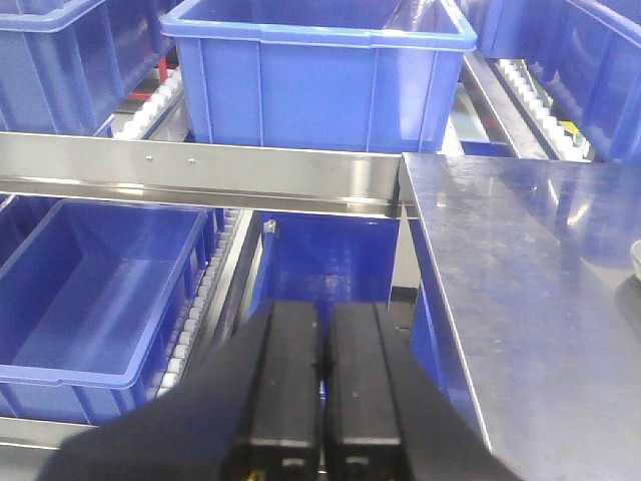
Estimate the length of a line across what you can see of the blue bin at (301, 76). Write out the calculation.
Physical size ~ 31.2 cm
Opposite edges: (183, 76), (458, 76)
Size in pixels = 458 - 183 = 275 px
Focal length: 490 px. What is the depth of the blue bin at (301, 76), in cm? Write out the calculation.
Distance from the camera = focal length * physical size / size in pixels = 490 * 31.2 / 275 = 55.6 cm
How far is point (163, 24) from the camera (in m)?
0.535
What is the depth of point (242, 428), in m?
0.070
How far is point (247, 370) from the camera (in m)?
0.087
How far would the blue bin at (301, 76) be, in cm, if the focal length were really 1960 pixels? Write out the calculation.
Distance from the camera = focal length * physical size / size in pixels = 1960 * 31.2 / 275 = 222.4 cm
